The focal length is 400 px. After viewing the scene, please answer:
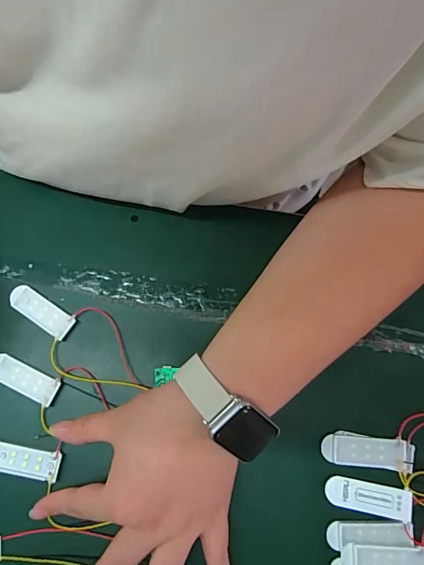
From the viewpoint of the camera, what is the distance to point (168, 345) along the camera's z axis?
12.15 inches

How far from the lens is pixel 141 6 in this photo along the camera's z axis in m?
0.169

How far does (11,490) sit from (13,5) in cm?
30.4

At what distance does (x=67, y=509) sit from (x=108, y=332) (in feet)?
0.409

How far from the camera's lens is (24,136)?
28.6 centimetres

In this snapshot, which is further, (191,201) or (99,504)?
(191,201)

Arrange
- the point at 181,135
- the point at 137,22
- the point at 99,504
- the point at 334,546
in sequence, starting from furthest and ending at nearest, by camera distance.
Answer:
the point at 334,546, the point at 99,504, the point at 181,135, the point at 137,22

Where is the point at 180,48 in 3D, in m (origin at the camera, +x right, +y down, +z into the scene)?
(-0.013, -0.100, 0.175)

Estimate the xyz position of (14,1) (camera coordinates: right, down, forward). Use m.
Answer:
(-0.095, -0.134, 0.195)

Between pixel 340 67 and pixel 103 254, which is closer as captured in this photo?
pixel 340 67

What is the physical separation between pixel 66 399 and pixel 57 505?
73 mm

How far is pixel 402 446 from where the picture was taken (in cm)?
28.6

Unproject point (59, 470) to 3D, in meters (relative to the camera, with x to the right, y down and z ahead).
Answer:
(-0.112, 0.138, 0.287)

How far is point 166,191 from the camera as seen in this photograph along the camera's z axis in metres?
0.285

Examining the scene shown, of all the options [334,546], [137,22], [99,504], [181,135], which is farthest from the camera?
[334,546]

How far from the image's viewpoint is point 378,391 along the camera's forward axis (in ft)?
2.162

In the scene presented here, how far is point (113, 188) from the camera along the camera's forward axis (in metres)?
0.295

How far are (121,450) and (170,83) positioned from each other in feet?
0.696

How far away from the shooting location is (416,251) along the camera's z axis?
266 mm

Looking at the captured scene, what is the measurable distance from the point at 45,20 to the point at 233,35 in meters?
0.103

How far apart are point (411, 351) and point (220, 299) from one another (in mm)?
154

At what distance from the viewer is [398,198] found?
259 millimetres

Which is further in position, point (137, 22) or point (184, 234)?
point (184, 234)
